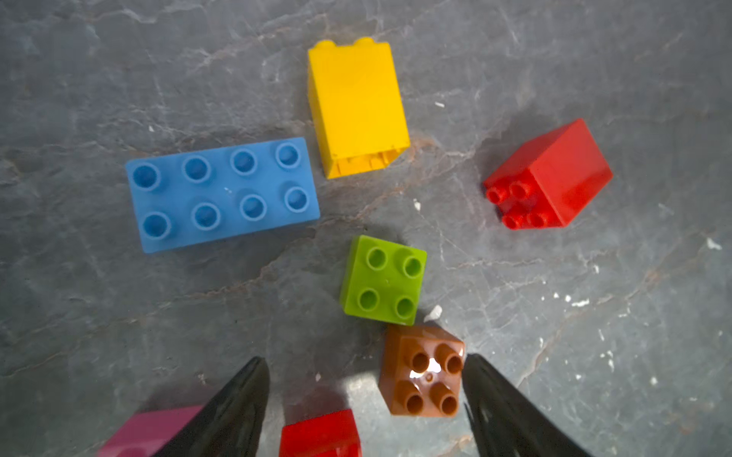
- How big is the depth gap between the spot at pixel (483,173) and the spot at pixel (272,48), in centimetres? No need to be exact.
= 2
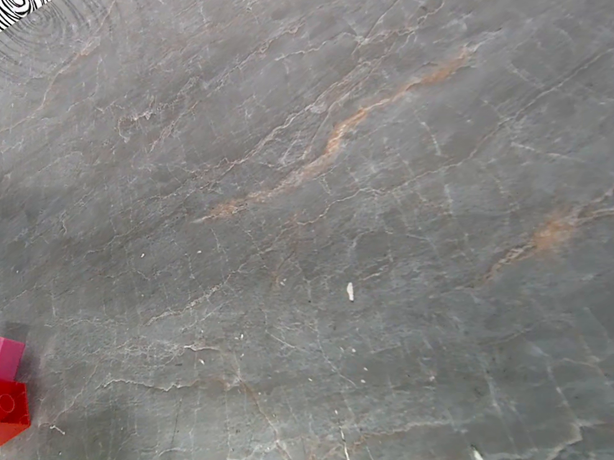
- How big is the depth gap between the spot at pixel (8,168) and the spot at pixel (111,384), in centimetres? No need to be exact.
= 13
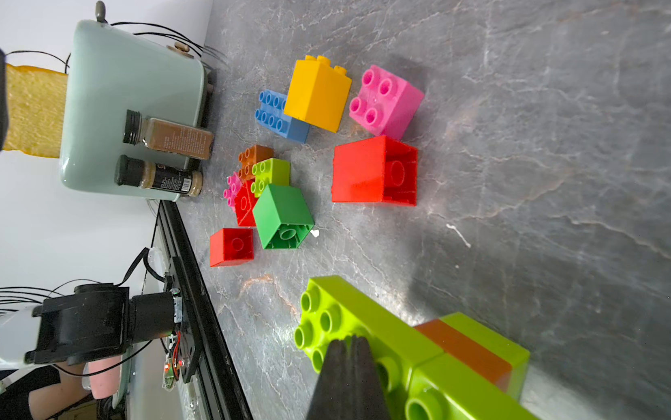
- How big is the depth gap between the smaller red brick at (231,247) and the dark green brick at (283,215), in centimetres? No need to be exact.
= 8
